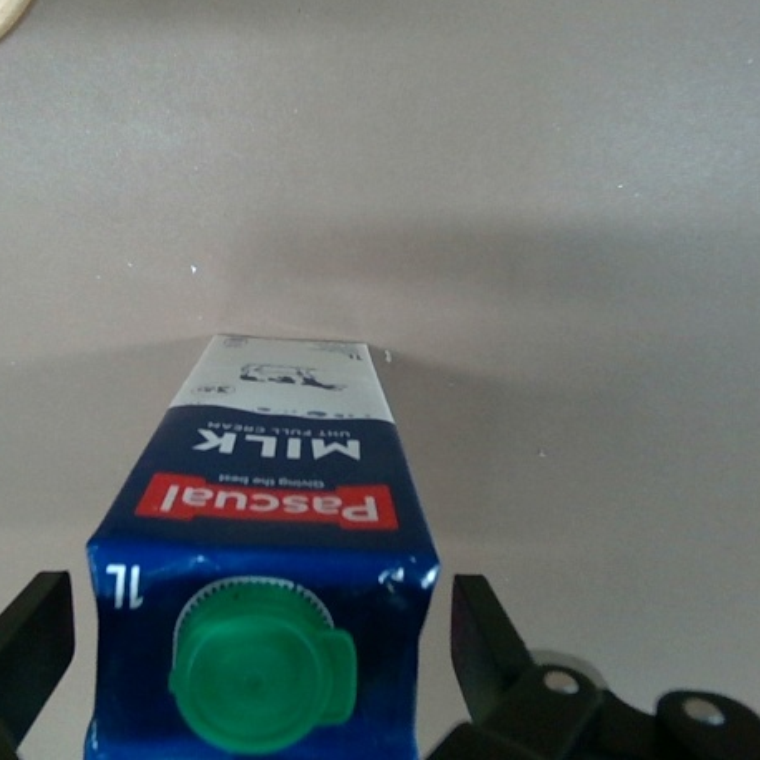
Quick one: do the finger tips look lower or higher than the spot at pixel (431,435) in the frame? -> In the frame, the finger tips appear lower than the spot at pixel (431,435).
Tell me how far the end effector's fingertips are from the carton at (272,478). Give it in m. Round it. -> 0.03 metres away.
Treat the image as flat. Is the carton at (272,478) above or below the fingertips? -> In the image, the carton at (272,478) is above the fingertips.
